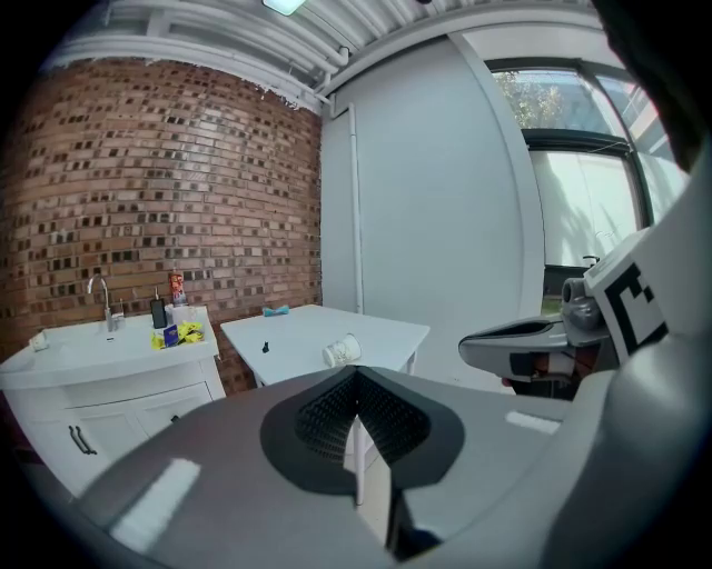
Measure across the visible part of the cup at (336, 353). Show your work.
Physical size ~ 9.7 cm
Edges: (324, 360), (358, 343)
Size in the image = sqrt((358 - 324)**2 + (360 - 343)**2) = 38 px
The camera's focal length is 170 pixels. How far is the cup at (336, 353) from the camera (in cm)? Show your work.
Depth = focal length * physical size / size in the image = 170 * 9.7 / 38 = 43.4 cm
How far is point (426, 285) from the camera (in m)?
0.842
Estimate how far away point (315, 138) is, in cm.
118.5
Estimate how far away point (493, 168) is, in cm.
54.8
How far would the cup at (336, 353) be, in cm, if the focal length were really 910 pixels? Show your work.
Depth = focal length * physical size / size in the image = 910 * 9.7 / 38 = 232.3 cm
